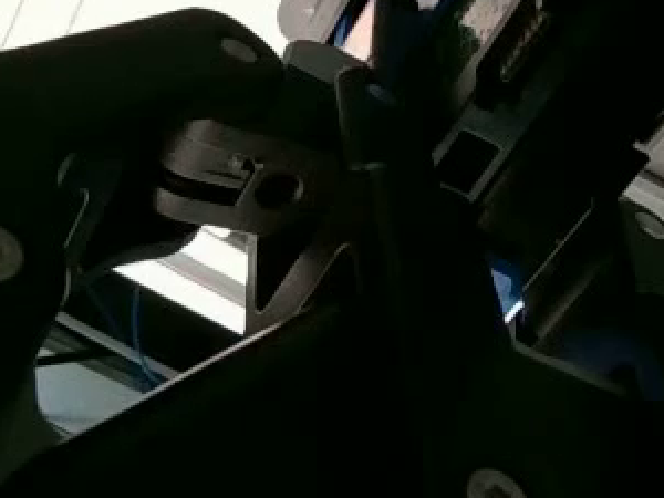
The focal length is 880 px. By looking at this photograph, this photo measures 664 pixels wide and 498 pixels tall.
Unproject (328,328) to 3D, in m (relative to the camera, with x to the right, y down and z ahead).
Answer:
(0.000, 0.007, 0.084)

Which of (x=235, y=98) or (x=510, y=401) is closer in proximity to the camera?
(x=510, y=401)

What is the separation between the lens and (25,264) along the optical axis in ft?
0.243

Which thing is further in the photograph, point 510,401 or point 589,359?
point 589,359

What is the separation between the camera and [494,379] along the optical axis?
7.8cm

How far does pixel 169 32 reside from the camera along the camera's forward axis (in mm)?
107

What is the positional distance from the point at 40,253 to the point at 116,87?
0.027 m

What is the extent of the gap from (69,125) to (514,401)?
0.051m

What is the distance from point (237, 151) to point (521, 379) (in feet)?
0.153

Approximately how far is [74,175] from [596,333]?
0.063 meters

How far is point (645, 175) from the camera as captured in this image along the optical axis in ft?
0.865

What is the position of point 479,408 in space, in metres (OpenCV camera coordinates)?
(0.012, 0.013, 0.073)

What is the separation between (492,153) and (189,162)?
0.038m

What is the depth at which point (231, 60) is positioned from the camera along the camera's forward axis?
0.355 feet

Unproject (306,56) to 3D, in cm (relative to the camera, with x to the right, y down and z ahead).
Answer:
(-0.4, -3.0, 13.3)

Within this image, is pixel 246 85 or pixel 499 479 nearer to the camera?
pixel 499 479

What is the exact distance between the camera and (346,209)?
0.322ft

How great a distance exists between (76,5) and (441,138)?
19.3cm

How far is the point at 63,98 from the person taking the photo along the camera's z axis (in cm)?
9.1

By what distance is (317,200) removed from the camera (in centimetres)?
11.7

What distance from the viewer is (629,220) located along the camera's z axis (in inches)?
4.50
